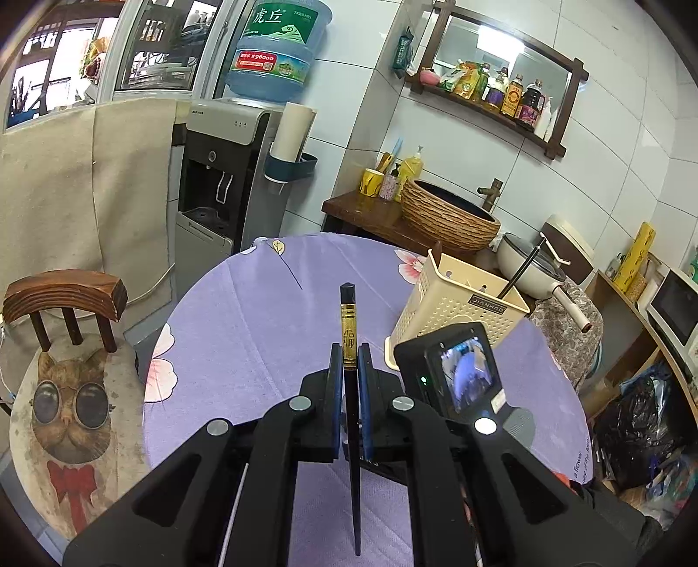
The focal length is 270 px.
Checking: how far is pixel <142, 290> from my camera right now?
0.814 metres.
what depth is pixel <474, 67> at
0.750 metres.
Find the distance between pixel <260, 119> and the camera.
0.580 metres.
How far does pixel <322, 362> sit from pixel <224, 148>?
0.663 metres.
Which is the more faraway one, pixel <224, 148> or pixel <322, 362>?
Pixel <224, 148>.
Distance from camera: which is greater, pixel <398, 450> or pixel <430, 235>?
Pixel <430, 235>.
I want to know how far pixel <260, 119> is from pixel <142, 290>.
0.764 metres.
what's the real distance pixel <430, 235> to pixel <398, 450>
0.832 metres.
